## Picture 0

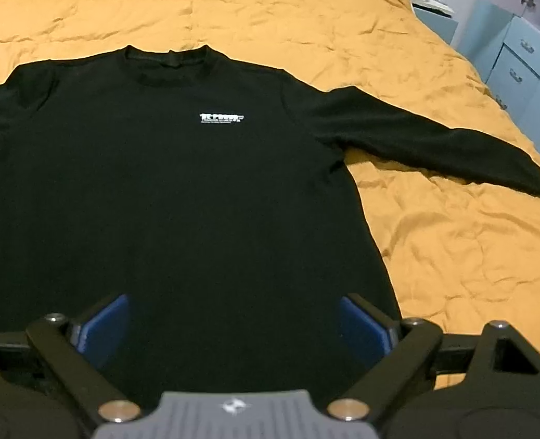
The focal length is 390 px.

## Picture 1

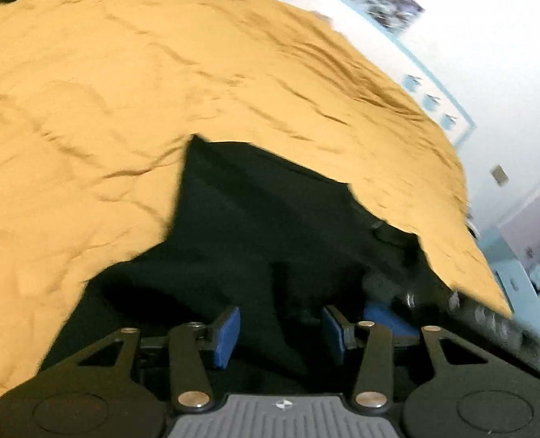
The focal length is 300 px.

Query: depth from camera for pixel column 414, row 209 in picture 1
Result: 74.2 cm
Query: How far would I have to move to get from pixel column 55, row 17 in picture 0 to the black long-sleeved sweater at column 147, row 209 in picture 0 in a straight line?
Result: 80.3 cm
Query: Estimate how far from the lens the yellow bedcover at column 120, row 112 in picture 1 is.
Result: 28.3 cm
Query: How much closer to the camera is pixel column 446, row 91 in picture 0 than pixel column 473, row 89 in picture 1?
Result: 63.2 cm
